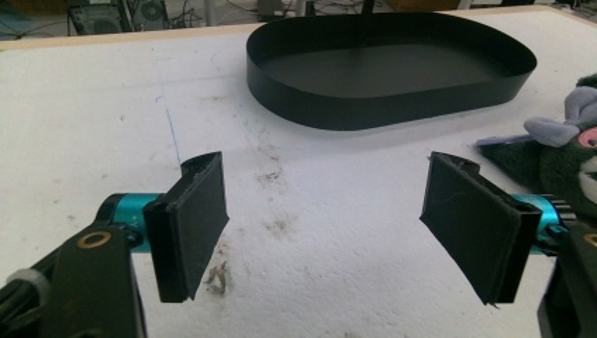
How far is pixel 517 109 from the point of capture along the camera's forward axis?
28.9 cm

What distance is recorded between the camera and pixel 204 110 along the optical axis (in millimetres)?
245

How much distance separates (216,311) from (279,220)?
5.9 centimetres

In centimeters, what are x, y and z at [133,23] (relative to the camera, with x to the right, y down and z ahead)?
(-74.4, -65.6, 136.2)

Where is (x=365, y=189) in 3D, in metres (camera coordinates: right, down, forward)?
(0.044, 0.013, 0.201)

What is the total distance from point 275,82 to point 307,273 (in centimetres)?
14.1

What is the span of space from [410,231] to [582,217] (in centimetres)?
11.1

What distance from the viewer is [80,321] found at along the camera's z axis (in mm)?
46

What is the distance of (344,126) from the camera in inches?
9.34

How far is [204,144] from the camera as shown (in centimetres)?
21.8

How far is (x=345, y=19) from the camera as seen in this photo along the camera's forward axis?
1.103ft

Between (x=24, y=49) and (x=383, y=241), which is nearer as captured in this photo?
(x=383, y=241)

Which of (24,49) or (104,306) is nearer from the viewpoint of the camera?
(104,306)

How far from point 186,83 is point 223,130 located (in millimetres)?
74

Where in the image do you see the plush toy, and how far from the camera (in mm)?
(563,151), 189 mm

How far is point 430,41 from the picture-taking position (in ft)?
1.24

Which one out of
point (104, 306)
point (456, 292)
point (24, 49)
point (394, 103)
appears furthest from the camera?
point (24, 49)

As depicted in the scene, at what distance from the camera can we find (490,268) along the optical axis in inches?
3.03
